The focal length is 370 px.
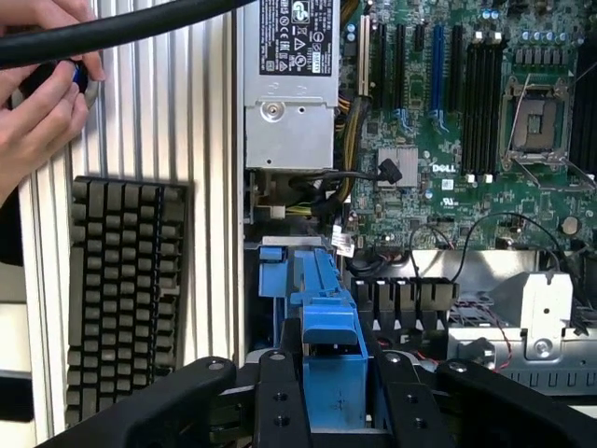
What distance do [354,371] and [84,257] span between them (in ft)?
1.275

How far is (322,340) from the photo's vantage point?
0.116 m

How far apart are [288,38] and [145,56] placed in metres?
0.237

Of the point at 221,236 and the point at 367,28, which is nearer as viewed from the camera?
the point at 367,28

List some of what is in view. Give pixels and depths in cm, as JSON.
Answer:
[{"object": "keyboard", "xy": [127, 289], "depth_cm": 40.6}]

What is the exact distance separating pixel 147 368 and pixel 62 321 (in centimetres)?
12.7

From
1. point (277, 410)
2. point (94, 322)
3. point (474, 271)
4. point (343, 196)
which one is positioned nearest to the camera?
point (277, 410)

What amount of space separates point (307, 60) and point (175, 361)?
0.363 meters

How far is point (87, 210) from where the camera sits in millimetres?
400

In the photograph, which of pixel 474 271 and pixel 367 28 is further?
pixel 474 271

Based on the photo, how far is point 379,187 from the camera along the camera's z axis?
413 mm

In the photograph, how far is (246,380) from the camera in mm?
106

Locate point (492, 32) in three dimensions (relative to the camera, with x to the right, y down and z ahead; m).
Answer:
(0.210, -0.211, 0.392)

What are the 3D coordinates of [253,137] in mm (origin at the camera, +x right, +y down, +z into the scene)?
(-32, -64, 262)

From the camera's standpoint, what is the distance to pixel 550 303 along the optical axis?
34.9 centimetres

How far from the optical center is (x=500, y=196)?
0.420 meters

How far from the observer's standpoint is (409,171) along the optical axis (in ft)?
1.322

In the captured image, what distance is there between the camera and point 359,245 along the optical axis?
0.418 meters
